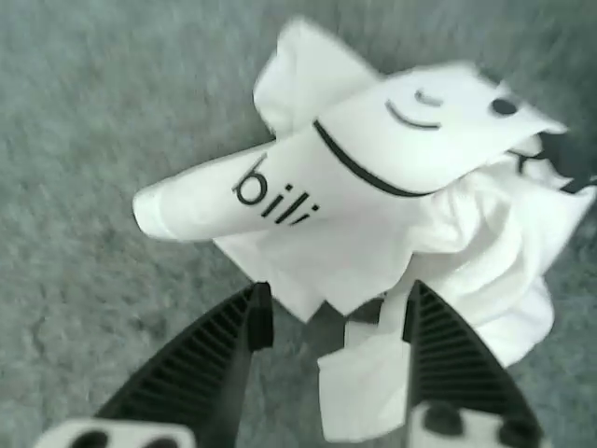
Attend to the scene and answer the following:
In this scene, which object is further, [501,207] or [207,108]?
[207,108]

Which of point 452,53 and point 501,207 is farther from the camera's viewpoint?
point 452,53

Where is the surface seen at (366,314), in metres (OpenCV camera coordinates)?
(0.035, 0.045, 0.213)

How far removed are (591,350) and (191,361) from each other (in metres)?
0.219

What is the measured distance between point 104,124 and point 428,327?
7.67 inches

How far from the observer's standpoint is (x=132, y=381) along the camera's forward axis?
0.087 meters

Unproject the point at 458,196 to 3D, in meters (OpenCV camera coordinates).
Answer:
(0.060, -0.011, 0.156)

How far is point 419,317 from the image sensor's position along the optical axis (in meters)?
0.109

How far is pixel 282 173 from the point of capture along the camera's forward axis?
0.503 ft

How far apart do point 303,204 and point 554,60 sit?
0.197 meters

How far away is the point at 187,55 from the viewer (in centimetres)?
23.3

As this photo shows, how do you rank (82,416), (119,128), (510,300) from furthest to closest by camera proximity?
(119,128) → (82,416) → (510,300)

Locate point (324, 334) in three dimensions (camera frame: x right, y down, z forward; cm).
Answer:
(1.4, 5.5, 21.2)

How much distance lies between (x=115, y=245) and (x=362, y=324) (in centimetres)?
12.9

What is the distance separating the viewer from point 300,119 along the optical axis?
22.5 centimetres

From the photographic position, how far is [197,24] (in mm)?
237

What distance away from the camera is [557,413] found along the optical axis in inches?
8.42

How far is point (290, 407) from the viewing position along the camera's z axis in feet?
0.674

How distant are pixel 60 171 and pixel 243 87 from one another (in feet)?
0.344

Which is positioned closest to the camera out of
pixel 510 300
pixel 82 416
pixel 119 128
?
pixel 510 300

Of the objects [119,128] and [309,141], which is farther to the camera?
[119,128]

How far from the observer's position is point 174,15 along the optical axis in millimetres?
237

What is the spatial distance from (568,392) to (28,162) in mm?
300
